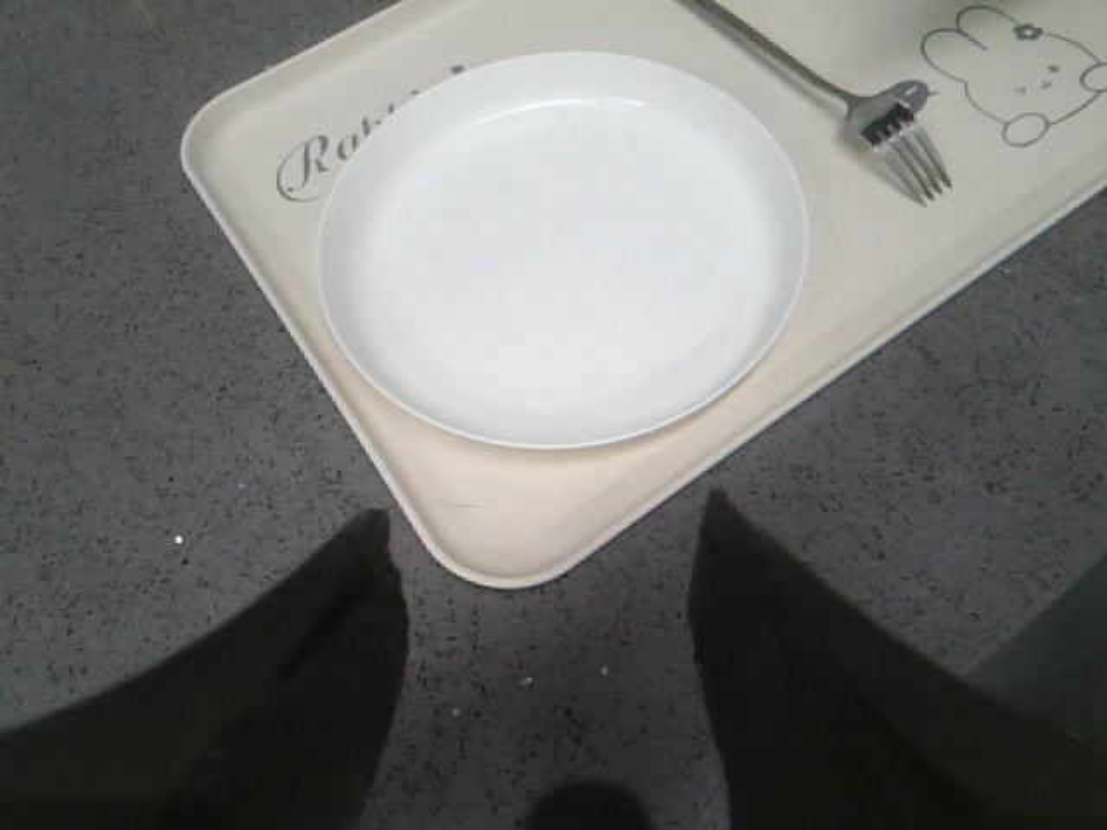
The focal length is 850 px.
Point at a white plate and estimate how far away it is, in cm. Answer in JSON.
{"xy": [563, 242], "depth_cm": 33.9}
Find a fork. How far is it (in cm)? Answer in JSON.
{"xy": [883, 116], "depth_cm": 34.1}
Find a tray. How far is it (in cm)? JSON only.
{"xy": [509, 517], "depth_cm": 28.7}
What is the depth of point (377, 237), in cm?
34.5
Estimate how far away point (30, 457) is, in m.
0.316
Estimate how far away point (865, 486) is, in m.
0.282
